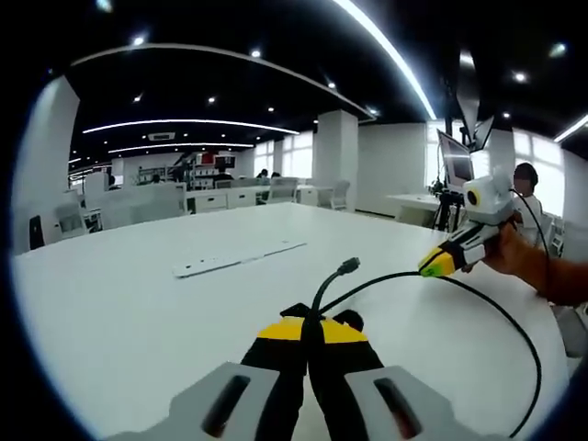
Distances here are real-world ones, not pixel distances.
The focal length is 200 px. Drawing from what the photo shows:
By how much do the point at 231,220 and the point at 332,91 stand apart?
3.500 metres

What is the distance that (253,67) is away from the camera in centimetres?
230.3

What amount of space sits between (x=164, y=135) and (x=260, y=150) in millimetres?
3299

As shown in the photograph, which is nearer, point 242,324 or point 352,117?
point 242,324

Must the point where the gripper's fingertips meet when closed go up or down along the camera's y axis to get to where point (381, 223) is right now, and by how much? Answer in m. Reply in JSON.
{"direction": "up", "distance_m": 0.061}

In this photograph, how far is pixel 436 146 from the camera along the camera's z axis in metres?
3.626

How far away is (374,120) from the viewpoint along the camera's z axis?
449.4 cm

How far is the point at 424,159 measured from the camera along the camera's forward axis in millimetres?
3901

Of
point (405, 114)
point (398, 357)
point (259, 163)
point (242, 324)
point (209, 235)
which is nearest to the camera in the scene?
point (398, 357)

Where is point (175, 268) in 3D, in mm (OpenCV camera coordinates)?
(-237, 76, 285)

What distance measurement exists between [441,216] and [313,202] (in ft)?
8.322

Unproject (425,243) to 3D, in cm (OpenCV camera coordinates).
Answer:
(33.5, 4.7, 47.9)

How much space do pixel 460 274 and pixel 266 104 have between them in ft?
15.833

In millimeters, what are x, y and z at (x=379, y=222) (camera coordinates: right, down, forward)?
(274, -15, 704)

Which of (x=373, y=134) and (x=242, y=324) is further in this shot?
(x=373, y=134)

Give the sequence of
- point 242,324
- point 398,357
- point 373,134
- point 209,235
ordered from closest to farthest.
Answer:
point 398,357, point 242,324, point 209,235, point 373,134

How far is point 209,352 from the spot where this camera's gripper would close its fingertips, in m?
0.115

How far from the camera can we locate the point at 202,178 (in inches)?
193.72

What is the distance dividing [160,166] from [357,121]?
6.258 meters

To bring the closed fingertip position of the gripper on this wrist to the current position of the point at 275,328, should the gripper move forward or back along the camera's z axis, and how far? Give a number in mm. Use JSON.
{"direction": "back", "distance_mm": 35}

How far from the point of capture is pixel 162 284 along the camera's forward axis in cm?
23.2

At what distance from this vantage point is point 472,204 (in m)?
0.208

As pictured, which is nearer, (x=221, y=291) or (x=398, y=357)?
(x=398, y=357)

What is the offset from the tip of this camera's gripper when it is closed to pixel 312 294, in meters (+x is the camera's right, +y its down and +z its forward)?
(0.009, 0.042, 0.130)

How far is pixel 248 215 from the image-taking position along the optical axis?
0.748 meters

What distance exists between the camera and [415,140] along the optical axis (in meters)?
3.980

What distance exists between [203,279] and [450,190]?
777mm
